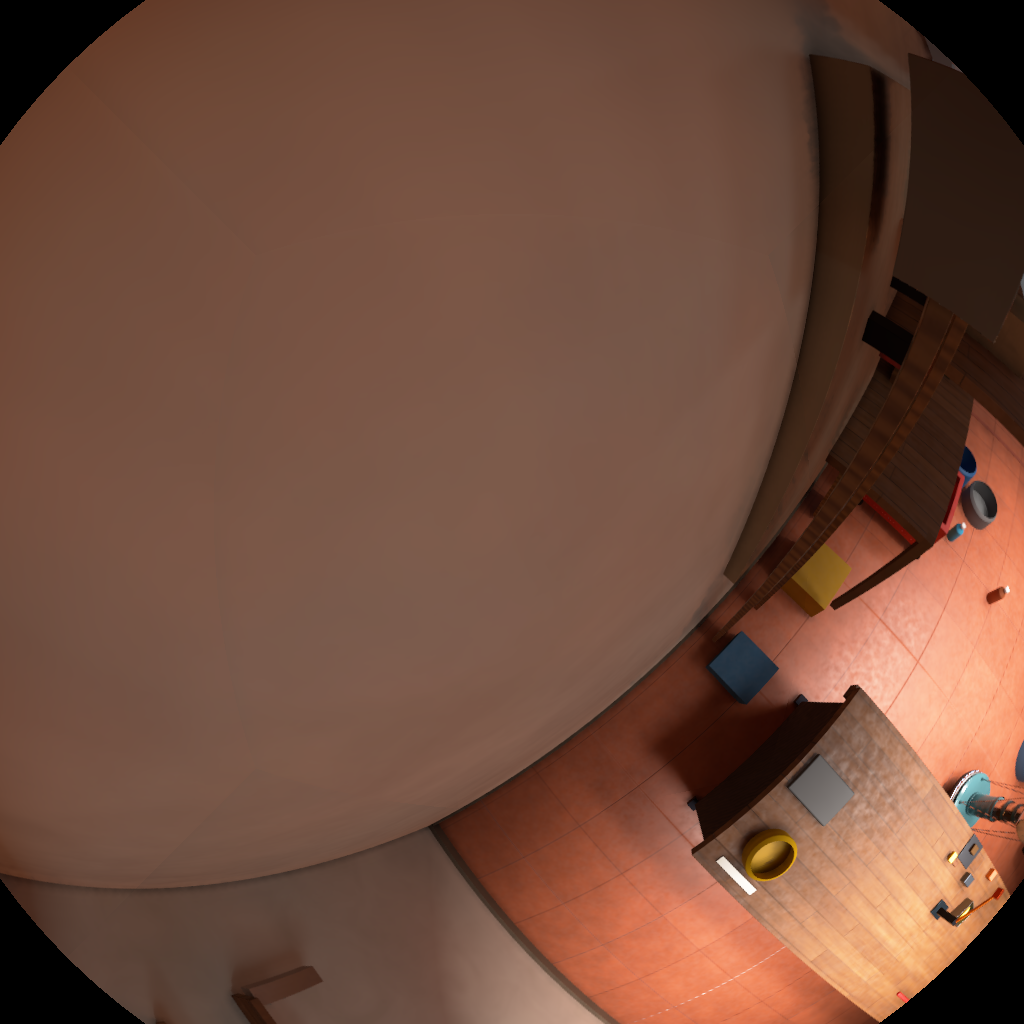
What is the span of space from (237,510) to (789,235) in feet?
1.482

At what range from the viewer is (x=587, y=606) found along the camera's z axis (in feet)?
1.465

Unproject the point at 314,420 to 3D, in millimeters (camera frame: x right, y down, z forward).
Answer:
(-73, -34, 125)

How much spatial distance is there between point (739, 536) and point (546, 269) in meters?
1.039

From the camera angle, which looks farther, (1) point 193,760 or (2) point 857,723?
(2) point 857,723

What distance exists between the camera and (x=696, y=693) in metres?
2.086

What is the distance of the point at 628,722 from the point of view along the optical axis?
7.118ft

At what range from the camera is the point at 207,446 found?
0.337ft

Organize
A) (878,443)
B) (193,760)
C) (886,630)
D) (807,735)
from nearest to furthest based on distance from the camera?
(193,760), (878,443), (807,735), (886,630)

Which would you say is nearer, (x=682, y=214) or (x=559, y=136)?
(x=559, y=136)

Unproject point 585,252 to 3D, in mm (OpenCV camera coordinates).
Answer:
(33, -117, 141)

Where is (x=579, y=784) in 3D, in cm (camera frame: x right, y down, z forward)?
(45.5, 183.9, 207.7)

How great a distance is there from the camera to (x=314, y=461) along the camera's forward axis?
0.444 feet

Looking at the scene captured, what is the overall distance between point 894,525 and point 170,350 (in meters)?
3.372

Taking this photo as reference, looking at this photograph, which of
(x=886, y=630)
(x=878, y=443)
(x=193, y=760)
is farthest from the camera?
(x=886, y=630)

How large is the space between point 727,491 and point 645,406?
1.260ft

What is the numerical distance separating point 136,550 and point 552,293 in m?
0.210

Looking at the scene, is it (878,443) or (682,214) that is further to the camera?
(878,443)

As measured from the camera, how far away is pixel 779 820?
3.105 feet

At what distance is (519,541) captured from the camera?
26.0cm

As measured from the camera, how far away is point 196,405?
0.092 metres

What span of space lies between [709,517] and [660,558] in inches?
5.05

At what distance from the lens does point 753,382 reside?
0.344 meters
